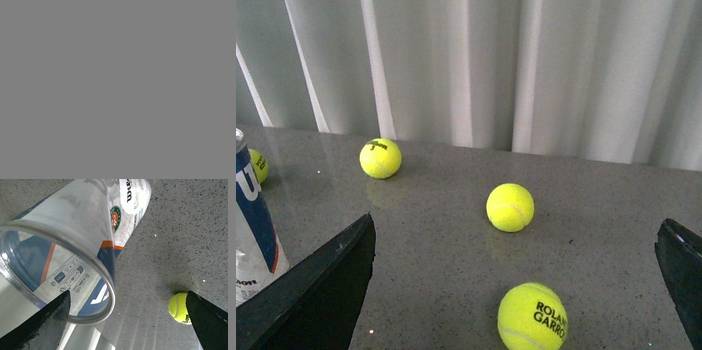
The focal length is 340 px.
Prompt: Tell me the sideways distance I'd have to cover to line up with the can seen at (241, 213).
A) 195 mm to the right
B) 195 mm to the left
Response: B)

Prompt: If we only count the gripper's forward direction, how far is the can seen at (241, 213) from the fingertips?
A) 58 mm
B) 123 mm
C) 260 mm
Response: B)

